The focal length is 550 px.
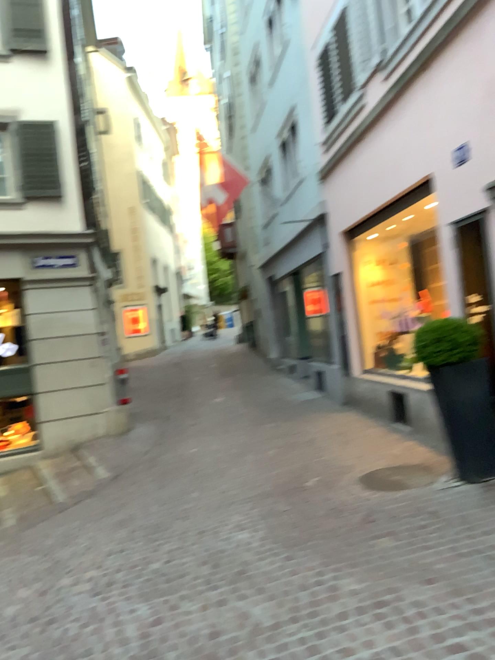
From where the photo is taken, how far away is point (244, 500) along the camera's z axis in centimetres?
495

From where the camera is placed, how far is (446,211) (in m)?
4.53

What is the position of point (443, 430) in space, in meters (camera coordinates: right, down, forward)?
(1.65, 0.90, 4.62)

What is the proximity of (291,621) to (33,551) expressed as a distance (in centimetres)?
292

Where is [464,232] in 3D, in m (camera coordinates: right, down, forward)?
(1.79, -0.75, 4.54)

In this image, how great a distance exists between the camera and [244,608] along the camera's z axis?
3113 mm

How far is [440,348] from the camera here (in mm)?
4520

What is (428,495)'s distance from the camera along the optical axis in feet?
14.4

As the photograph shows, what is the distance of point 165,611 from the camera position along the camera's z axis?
10.8 ft

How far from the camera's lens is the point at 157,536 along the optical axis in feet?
14.9

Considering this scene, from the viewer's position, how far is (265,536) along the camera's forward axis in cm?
408

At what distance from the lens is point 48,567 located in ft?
14.5

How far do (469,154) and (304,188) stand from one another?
4.27 ft

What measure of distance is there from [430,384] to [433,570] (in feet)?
6.00

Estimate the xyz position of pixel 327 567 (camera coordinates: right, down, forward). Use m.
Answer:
(0.50, 1.50, 3.40)
